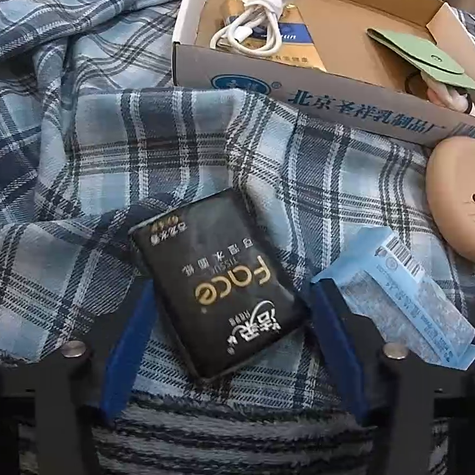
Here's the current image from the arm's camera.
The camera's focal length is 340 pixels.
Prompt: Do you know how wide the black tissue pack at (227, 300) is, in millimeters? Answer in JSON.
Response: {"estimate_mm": 45}

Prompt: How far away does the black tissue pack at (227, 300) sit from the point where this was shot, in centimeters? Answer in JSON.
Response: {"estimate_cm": 11.3}

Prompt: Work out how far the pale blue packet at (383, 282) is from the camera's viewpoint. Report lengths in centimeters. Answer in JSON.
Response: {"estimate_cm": 12.2}

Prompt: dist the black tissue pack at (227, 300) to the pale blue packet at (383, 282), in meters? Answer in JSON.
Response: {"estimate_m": 0.062}

